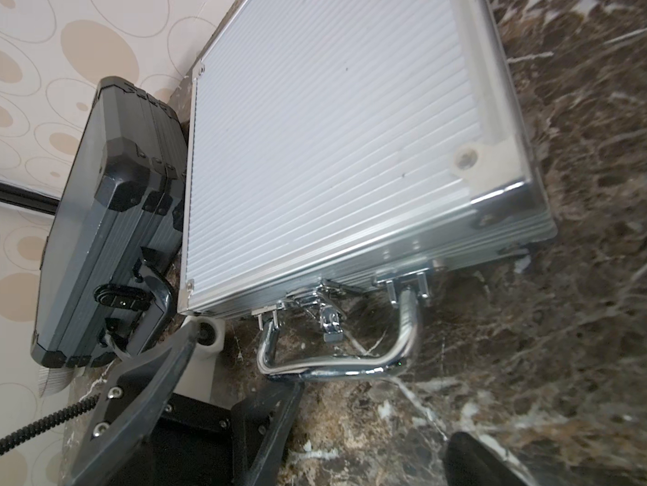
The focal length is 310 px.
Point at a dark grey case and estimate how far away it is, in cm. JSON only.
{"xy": [117, 226], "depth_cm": 31.6}
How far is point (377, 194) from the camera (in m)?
0.117
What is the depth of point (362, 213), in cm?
12.1
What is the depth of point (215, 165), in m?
0.215
